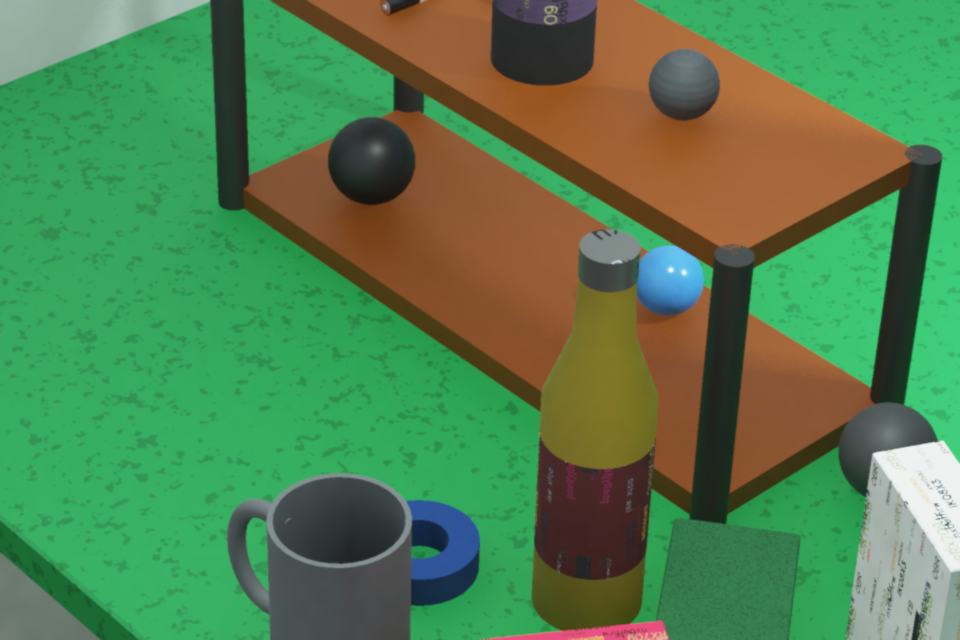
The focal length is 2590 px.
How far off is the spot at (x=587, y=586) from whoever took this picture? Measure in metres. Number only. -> 1.36
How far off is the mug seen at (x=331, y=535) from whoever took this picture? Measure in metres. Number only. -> 1.33
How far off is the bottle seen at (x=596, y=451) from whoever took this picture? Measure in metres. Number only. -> 1.30
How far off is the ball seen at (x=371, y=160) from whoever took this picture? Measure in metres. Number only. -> 1.64
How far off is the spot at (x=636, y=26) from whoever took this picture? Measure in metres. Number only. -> 1.53
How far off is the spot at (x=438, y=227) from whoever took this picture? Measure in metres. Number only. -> 1.66
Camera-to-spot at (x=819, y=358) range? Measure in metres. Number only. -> 1.56
